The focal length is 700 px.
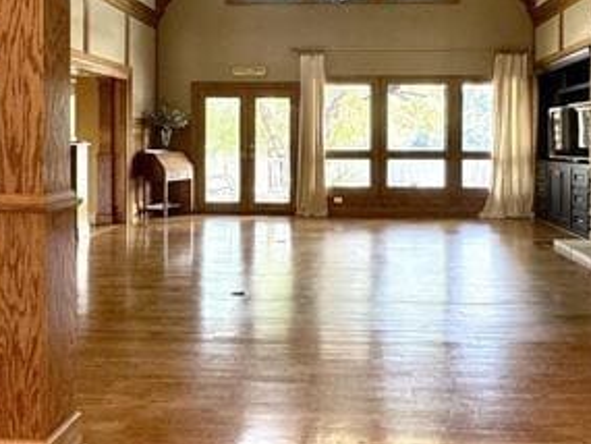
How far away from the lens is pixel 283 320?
463 cm

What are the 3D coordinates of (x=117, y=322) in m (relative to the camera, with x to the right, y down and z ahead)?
(-1.12, 0.62, 4.62)

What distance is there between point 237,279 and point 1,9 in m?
3.83

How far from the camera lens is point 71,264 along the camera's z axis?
2.71 m

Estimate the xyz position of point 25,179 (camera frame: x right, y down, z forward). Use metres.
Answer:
(-0.90, -0.15, 2.41)

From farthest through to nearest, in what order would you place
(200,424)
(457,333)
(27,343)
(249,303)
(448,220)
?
(448,220), (249,303), (457,333), (200,424), (27,343)

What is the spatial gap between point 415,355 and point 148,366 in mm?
1414

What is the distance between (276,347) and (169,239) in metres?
4.42

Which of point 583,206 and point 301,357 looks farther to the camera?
point 583,206

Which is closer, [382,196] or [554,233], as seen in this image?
[554,233]

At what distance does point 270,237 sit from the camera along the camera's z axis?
847cm

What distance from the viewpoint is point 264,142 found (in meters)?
11.0

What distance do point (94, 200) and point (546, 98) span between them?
6584 mm

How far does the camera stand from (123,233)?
878 cm

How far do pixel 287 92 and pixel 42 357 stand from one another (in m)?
8.76

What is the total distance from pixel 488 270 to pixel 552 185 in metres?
3.71

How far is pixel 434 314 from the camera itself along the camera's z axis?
15.6 feet

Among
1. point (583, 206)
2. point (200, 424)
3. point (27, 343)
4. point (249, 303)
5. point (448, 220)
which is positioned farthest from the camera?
point (448, 220)

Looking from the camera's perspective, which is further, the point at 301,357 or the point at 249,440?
the point at 301,357

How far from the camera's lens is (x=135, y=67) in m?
10.0

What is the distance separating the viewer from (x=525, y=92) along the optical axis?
1019cm

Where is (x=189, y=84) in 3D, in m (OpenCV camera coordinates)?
(-1.65, -2.19, 10.98)

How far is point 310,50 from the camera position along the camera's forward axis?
10688 mm
